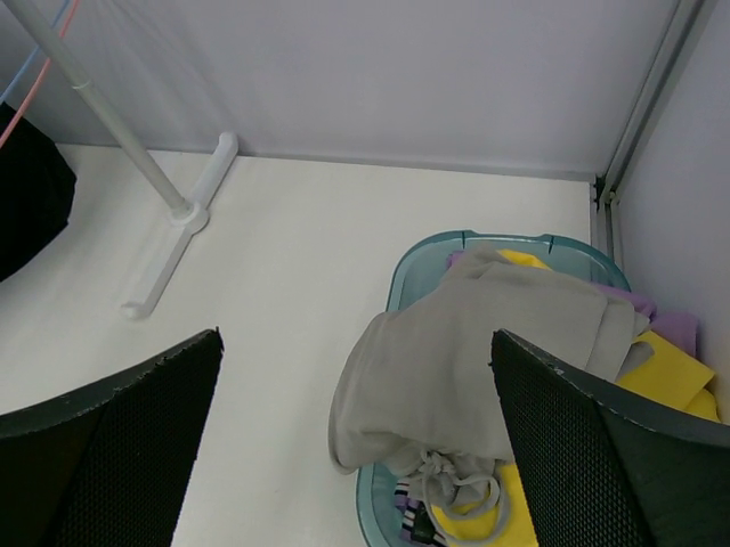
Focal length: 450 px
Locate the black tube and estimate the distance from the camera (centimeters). Black tube not found
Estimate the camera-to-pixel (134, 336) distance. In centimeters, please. 61.3
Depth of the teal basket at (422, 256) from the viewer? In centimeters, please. 52.7
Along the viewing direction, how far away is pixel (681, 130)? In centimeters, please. 47.7
